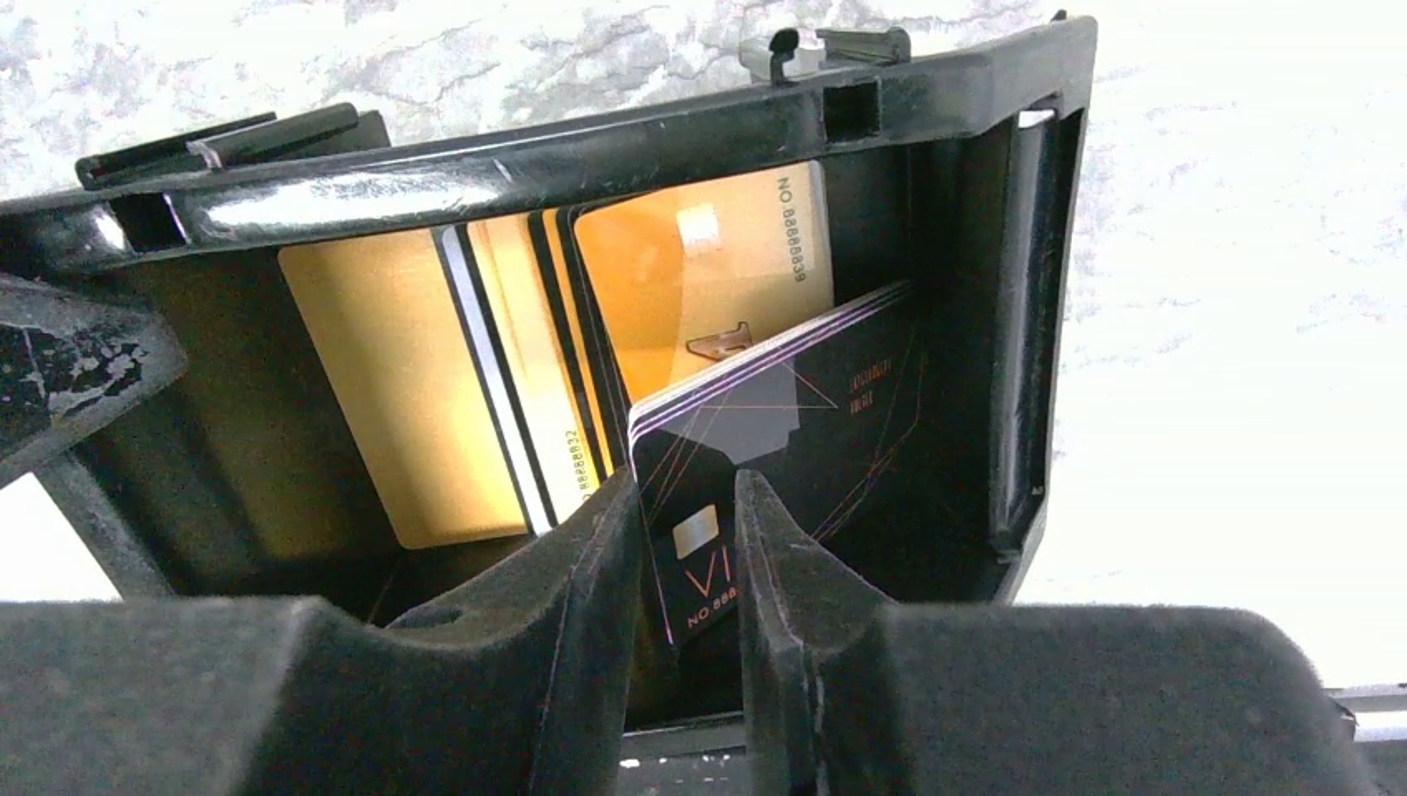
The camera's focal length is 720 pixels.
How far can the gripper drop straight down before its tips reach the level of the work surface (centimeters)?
roughly 5.5 cm
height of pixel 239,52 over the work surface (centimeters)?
roughly 0.0 cm
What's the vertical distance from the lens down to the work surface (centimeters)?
roughly 19.5 cm
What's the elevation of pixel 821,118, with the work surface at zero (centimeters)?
roughly 10.2 cm
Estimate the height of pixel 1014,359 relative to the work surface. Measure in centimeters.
roughly 4.6 cm
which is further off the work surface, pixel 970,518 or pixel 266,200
pixel 266,200
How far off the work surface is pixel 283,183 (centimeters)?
roughly 10.2 cm
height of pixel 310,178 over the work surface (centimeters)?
roughly 10.2 cm
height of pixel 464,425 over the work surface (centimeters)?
roughly 0.0 cm
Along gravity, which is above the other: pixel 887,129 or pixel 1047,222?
pixel 887,129
